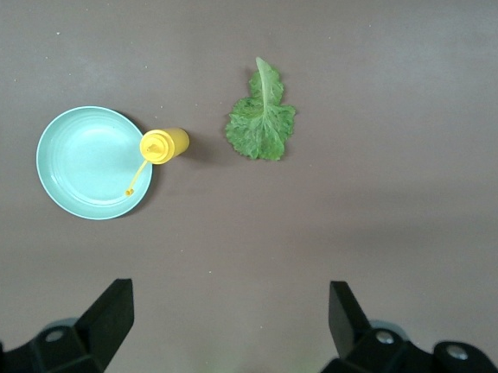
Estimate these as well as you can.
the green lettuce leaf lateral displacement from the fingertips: right by 19 millimetres
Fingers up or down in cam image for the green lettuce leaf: up
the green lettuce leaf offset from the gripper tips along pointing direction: 430 millimetres
